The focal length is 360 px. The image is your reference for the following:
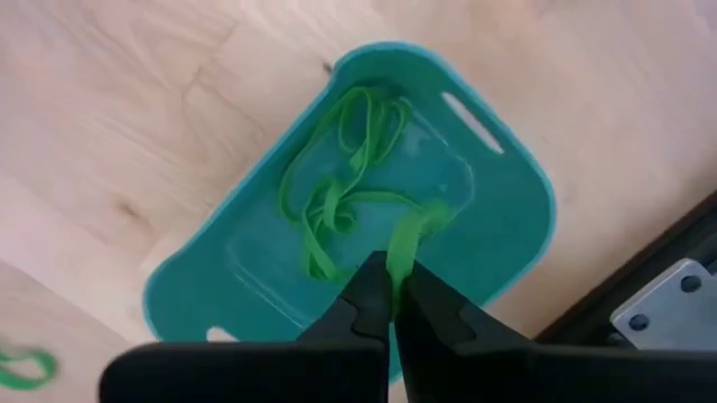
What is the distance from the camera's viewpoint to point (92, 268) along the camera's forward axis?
20.5 cm

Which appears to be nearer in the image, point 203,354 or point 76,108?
point 203,354

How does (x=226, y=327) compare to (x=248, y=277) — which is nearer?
(x=226, y=327)

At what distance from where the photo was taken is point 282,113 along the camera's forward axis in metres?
0.180

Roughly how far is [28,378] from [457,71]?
31.3 cm

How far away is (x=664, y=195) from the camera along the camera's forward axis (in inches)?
7.47

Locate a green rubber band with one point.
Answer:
[406,237]

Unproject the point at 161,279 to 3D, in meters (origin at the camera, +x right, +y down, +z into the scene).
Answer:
(-0.080, 0.031, 0.146)

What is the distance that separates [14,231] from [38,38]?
0.345ft

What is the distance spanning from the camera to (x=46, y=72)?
0.576 ft

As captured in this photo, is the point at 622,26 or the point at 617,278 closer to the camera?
the point at 622,26

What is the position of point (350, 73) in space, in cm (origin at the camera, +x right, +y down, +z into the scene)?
(-0.3, -4.8, 13.2)

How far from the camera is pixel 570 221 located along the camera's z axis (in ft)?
0.637

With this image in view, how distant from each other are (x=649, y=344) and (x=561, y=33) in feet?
0.537

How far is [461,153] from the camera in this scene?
0.179 m

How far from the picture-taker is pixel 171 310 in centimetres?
15.3

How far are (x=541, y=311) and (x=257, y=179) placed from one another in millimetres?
175

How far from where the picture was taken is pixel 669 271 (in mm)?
179

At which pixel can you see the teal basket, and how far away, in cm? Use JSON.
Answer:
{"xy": [510, 242], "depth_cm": 14.9}
